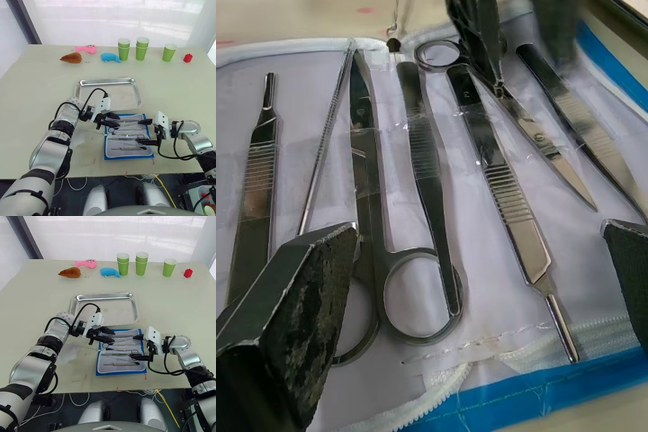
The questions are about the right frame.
estimated depth of point (521, 119): 13.1 centimetres
estimated depth of point (376, 75): 15.3 centimetres
estimated depth of point (271, 46): 17.0 centimetres
estimated depth of the instruments at pixel (428, 181): 11.7 centimetres
estimated depth of point (591, 304): 9.1 centimetres
